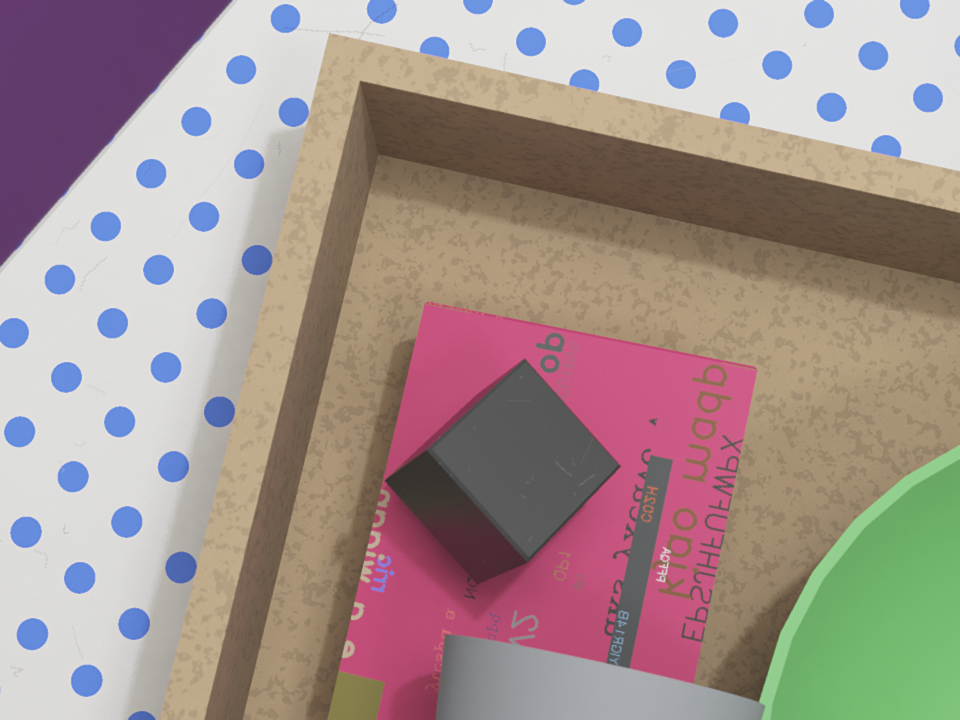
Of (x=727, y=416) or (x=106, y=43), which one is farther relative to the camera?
(x=106, y=43)

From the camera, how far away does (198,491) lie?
0.437m

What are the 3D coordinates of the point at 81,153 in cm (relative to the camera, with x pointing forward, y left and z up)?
(133.2, 35.9, 18.6)

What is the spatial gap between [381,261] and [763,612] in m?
0.153

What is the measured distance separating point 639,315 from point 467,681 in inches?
6.02

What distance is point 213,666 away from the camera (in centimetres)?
35.7

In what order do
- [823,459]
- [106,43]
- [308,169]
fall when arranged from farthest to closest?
[106,43] → [823,459] → [308,169]

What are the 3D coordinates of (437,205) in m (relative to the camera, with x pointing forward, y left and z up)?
(0.445, 0.013, 0.046)

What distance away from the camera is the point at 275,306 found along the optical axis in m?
0.368

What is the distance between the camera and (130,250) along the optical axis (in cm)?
44.6

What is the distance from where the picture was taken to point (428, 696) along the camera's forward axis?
0.387 metres

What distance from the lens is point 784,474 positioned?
0.435 metres

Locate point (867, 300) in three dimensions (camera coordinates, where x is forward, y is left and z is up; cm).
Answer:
(44.2, -11.6, 1.8)

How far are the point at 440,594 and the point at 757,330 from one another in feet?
0.417

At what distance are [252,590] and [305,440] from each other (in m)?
0.055

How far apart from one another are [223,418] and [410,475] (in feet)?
0.332

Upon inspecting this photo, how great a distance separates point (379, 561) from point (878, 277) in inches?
6.80

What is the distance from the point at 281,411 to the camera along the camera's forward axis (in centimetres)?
36.9

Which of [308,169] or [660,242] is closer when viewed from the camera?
[308,169]

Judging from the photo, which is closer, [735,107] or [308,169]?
[308,169]

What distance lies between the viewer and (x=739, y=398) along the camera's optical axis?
387 mm

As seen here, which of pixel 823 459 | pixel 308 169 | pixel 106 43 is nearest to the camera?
pixel 308 169

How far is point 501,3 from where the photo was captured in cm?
45.6
